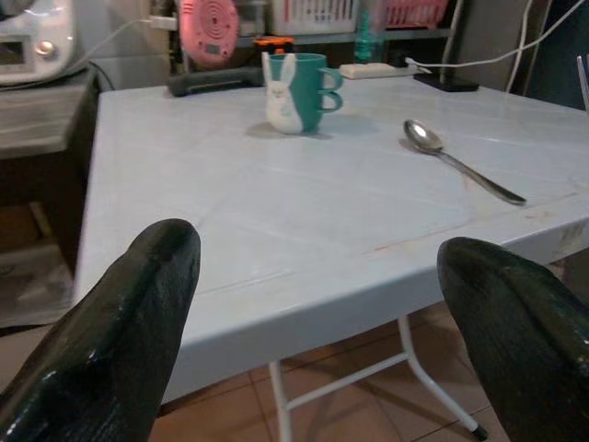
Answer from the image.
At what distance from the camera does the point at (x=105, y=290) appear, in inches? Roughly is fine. Depth: 3 inches.
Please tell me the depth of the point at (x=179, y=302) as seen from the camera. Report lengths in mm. I'd say 87 millimeters.
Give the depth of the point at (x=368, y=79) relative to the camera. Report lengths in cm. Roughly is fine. The point at (x=368, y=79) sits about 84 centimeters away.
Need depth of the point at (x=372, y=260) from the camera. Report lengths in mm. I'd estimate 269 millimeters.
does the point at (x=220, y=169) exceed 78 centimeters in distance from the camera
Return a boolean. False
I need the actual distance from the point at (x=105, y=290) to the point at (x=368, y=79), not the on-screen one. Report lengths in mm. 866 millimeters or so.
